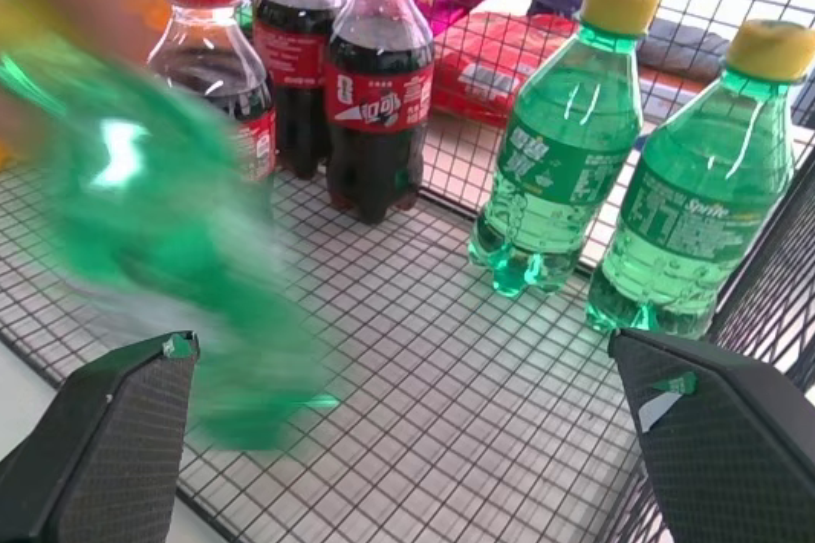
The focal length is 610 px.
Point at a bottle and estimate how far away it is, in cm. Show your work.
Position in the image: (714, 170)
Edge pixels: (643, 149), (769, 212)
Size in the image = sqrt((769 - 643)**2 + (212 - 149)**2) = 141 px
Real size ~ 5.8 cm
Distance from the camera = focal length * real size / size in the image = 610 * 5.8 / 141 = 25.1 cm
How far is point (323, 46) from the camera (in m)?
0.349
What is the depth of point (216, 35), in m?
0.261
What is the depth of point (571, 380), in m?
0.316
